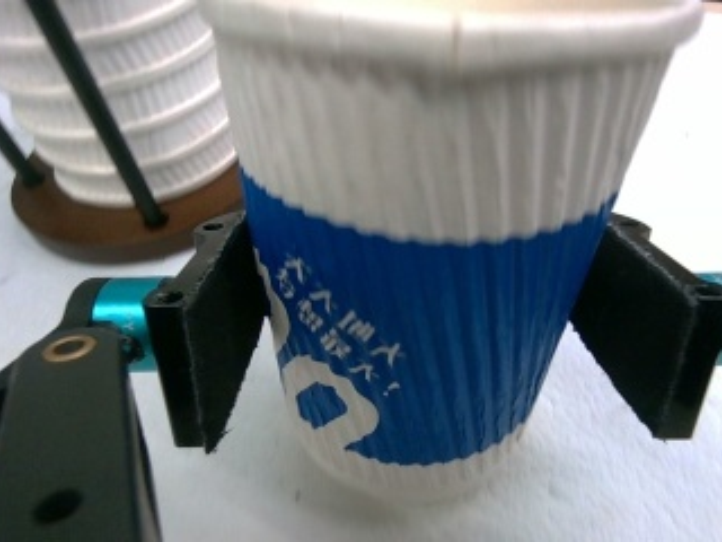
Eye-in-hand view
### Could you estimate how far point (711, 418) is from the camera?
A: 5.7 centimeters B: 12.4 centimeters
B

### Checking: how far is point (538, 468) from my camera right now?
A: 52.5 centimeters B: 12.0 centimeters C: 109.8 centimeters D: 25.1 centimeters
B

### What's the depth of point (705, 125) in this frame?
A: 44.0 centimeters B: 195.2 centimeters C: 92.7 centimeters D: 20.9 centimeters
D

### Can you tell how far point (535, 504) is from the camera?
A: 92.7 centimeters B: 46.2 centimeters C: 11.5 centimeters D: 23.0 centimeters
C

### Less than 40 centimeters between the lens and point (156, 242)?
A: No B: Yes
B

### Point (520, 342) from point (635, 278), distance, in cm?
2.7 centimeters.

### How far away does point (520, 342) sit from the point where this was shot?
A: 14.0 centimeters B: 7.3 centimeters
B

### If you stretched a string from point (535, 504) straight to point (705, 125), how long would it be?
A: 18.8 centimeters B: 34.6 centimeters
A

